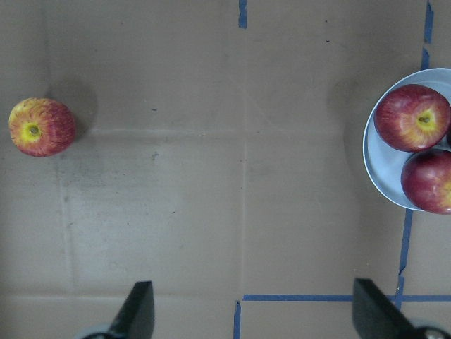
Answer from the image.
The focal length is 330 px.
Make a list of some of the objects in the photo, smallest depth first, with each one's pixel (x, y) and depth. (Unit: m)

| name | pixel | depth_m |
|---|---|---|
| red apple | [410, 117] | 0.363 |
| red apple | [39, 127] | 0.375 |
| red apple | [425, 179] | 0.387 |
| blue tape | [429, 13] | 0.409 |
| blue tape | [425, 56] | 0.418 |
| white bowl | [384, 164] | 0.439 |
| blue tape | [409, 212] | 0.457 |
| blue tape | [246, 297] | 0.480 |
| blue tape | [438, 297] | 0.480 |
| blue tape | [399, 298] | 0.480 |
| blue tape | [237, 325] | 0.488 |

